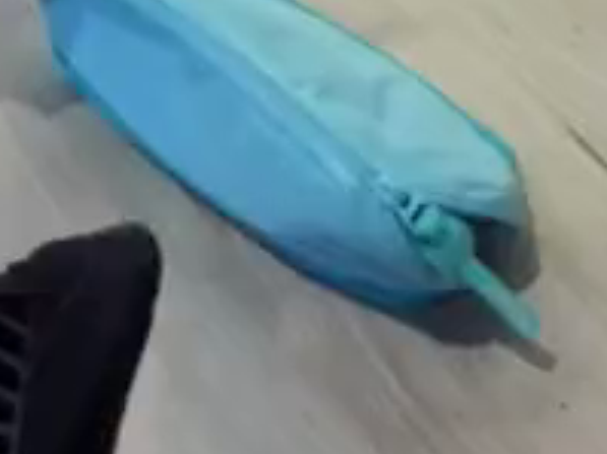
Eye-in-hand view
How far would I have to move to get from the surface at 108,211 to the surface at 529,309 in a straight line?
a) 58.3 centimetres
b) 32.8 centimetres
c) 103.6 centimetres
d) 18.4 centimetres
d

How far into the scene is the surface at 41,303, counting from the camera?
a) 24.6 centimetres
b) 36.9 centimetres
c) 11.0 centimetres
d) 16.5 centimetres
d

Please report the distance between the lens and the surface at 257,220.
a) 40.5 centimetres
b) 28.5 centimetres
a

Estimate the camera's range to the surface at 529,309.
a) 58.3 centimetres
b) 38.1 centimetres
b

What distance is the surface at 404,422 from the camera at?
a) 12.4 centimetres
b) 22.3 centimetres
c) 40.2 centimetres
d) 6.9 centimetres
c

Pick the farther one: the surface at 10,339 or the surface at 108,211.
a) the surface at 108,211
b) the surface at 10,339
a

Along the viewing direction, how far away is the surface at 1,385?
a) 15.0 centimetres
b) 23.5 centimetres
a

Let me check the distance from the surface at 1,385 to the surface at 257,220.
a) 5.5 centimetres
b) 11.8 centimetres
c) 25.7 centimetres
c

